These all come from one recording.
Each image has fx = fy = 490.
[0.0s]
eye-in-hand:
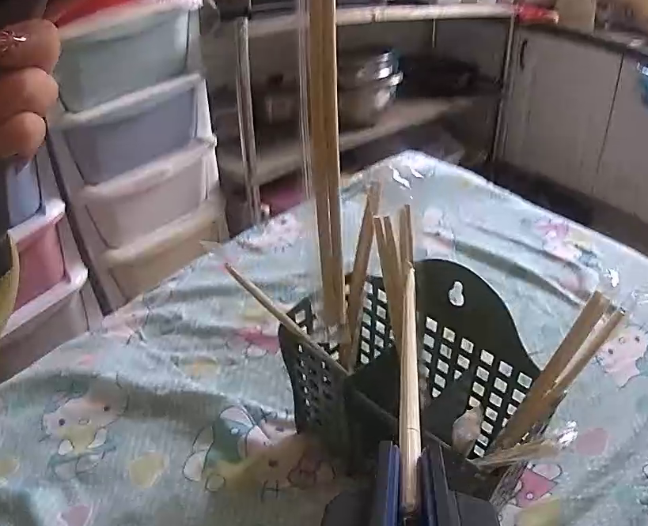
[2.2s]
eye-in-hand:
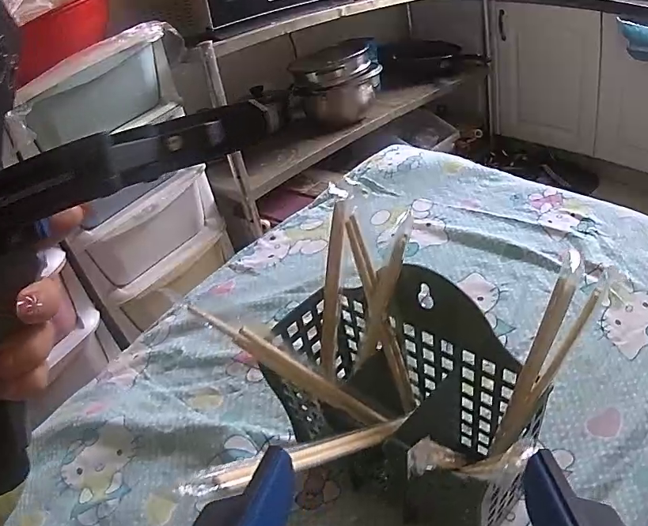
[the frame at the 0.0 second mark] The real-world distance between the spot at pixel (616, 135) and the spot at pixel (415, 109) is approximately 0.741 m.
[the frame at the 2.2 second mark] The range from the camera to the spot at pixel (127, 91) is 0.873 m.
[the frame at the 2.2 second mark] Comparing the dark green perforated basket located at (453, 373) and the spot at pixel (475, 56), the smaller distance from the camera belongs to the dark green perforated basket located at (453, 373).
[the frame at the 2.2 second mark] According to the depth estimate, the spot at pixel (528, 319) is 0.428 m from the camera.
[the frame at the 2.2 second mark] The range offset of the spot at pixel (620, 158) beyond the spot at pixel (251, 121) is 1.343 m.
